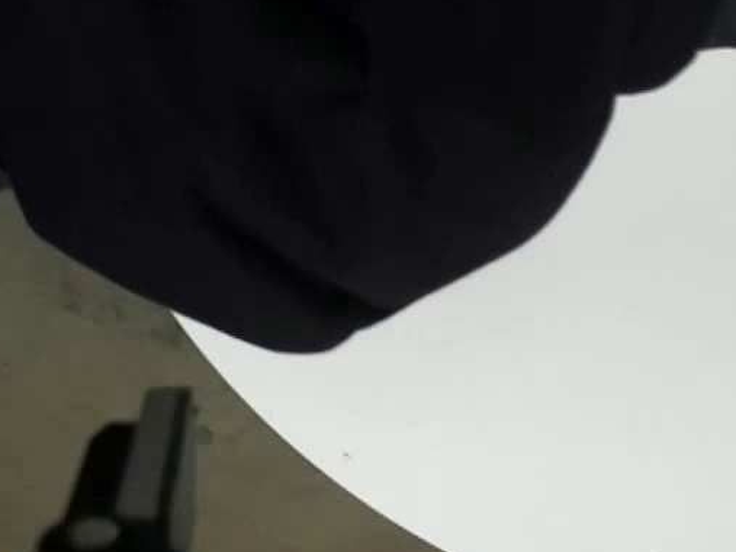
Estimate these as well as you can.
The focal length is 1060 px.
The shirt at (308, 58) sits 25.1 centimeters from the camera.
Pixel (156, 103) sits 26.0 centimeters from the camera.
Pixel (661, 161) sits 51.7 centimeters from the camera.
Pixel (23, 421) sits 171.4 centimeters from the camera.
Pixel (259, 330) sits 30.6 centimeters from the camera.
